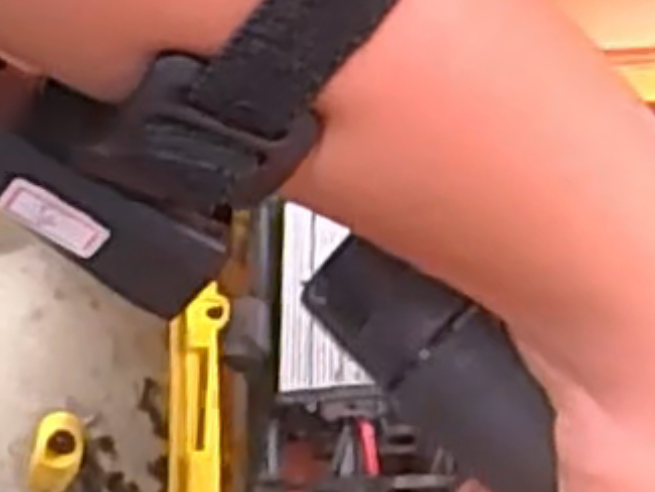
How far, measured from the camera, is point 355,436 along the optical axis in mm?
611

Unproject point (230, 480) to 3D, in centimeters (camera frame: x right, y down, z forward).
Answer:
(-4.8, 11.7, 69.5)

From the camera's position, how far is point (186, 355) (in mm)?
627

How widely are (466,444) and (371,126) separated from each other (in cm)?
13.3

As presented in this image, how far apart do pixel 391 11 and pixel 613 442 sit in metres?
0.119

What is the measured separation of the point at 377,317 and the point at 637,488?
0.084 metres

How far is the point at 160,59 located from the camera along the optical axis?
0.839 feet

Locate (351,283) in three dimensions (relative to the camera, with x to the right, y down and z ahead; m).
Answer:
(0.006, 0.010, 0.368)

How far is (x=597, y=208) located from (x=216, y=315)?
0.365 m

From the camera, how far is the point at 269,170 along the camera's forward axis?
0.275 metres

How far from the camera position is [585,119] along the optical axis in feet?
0.921

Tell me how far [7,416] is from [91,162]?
18.15 inches

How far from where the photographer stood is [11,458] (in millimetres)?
726

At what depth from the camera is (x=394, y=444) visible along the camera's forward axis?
64.0 cm

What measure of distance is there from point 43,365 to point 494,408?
424mm

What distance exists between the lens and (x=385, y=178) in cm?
27.9

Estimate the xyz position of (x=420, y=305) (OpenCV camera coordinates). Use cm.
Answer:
(2.4, 1.5, 36.5)

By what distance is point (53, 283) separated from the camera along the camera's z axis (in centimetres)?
75.5
